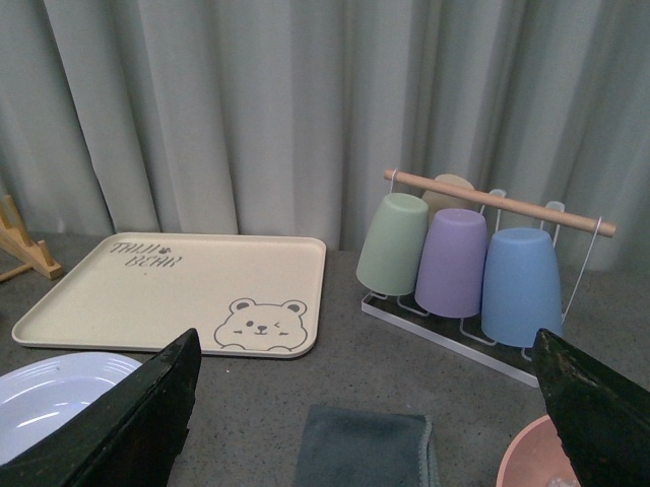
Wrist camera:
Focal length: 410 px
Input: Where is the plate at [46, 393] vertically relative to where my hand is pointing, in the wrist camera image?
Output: 26.1 centimeters down
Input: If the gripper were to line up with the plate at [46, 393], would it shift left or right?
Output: Left
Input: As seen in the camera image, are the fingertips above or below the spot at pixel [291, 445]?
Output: Above
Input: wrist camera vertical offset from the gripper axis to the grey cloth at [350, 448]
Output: 27.0 centimeters down
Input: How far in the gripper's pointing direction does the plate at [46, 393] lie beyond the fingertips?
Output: 20.1 centimeters
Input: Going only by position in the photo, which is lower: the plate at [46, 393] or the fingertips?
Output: The plate at [46, 393]
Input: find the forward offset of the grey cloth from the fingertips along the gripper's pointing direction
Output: 14.9 centimeters
